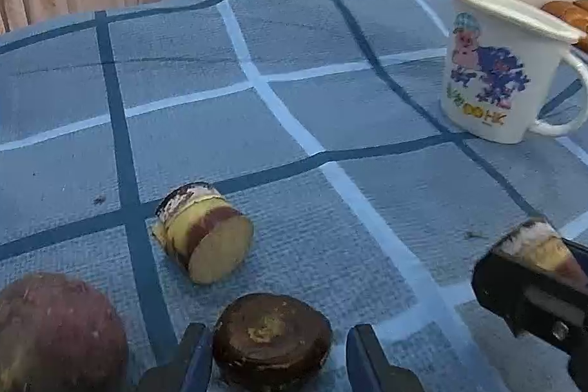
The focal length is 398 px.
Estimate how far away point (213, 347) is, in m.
0.122
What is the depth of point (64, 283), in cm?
10.7
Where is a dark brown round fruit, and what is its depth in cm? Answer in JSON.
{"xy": [272, 348], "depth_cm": 11.7}
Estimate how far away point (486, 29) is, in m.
0.197
